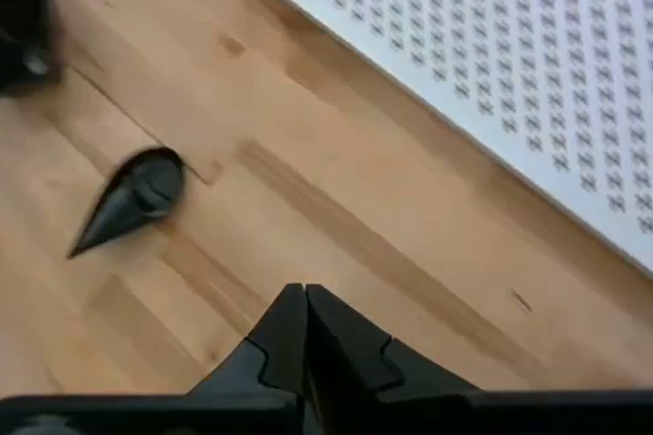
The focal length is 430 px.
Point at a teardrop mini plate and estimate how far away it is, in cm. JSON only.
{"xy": [133, 196], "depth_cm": 27.6}
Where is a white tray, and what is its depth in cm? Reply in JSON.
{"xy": [538, 105], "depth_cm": 22.4}
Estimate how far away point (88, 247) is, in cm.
27.6
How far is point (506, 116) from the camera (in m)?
0.227
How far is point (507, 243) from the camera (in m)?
0.223
